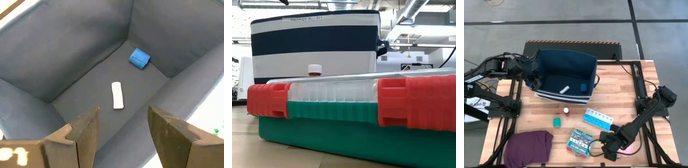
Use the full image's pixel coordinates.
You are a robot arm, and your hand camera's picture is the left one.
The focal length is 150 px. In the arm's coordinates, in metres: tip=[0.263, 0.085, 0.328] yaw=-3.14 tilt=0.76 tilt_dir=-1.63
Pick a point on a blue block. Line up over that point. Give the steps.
Blue block: at (139, 58)
Spot straight below the gripper: (109, 140)
Error right in the picture ~ 0.092 m
Error up in the picture ~ 0.240 m
Picture right, in the arm's axes = (cos(yaw), sin(yaw)) = (cos(-3.14), sin(-3.14)) = (-1.000, -0.002)
Picture up, in the arm's axes = (-sin(yaw), cos(yaw)) = (0.002, -1.000)
Move = error right * picture right + error up * picture up = 0.092 * (-1.000, -0.002) + 0.240 * (0.002, -1.000) = (-0.092, -0.240) m
New position = tip + move = (0.263, 0.085) + (-0.092, -0.240) = (0.171, -0.155) m
Length of the move = sqrt((-0.092)**2 + (-0.240)**2) = 0.257 m
Lined up before moving (within 0.02 m)? 0.257 >= 0.02, so no
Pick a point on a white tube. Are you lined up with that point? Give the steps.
White tube: at (117, 95)
Spot straight below the gripper: (109, 140)
Error right in the picture ~ 0.025 m
Error up in the picture ~ 0.125 m
Picture right, in the arm's axes = (cos(yaw), sin(yaw)) = (cos(-3.14), sin(-3.14)) = (-1.000, -0.002)
Picture up, in the arm's axes = (-sin(yaw), cos(yaw)) = (0.002, -1.000)
Move = error right * picture right + error up * picture up = 0.025 * (-1.000, -0.002) + 0.125 * (0.002, -1.000) = (-0.025, -0.125) m
New position = tip + move = (0.263, 0.085) + (-0.025, -0.125) = (0.238, -0.040) m
Length of the move = sqrt((-0.025)**2 + (-0.125)**2) = 0.127 m
Lined up (within 0.02 m)? 0.127 >= 0.02, so no
